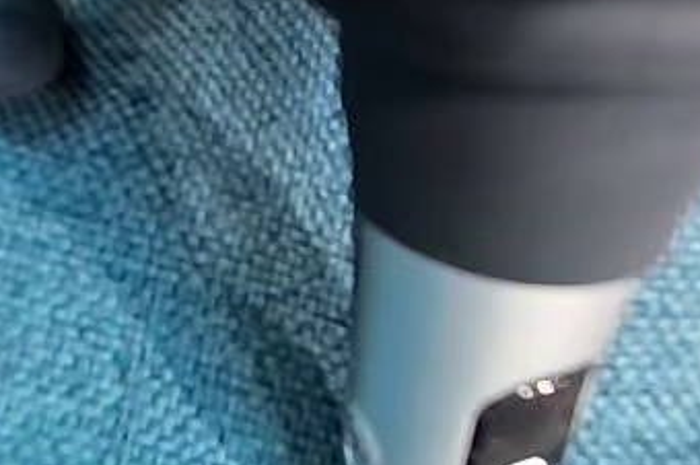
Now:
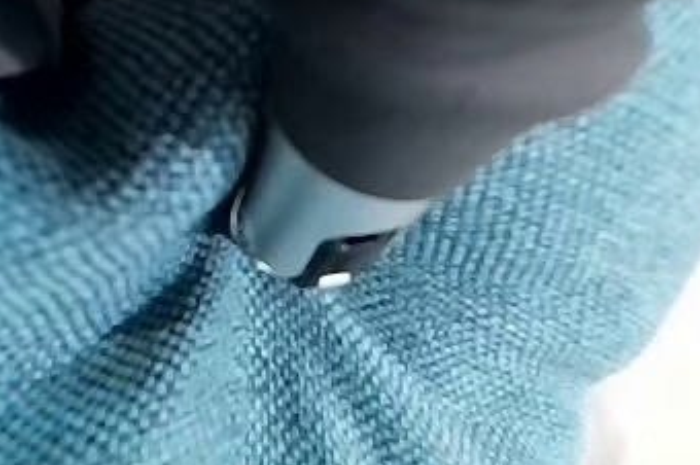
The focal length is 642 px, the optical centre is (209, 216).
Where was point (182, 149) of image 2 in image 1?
moved
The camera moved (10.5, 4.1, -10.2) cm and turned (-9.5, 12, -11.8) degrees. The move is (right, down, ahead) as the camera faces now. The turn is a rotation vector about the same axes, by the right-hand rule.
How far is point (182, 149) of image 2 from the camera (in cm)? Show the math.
Same point in image 1: it moved, so can't triangulate
Estimated depth ≈ 9.4 cm
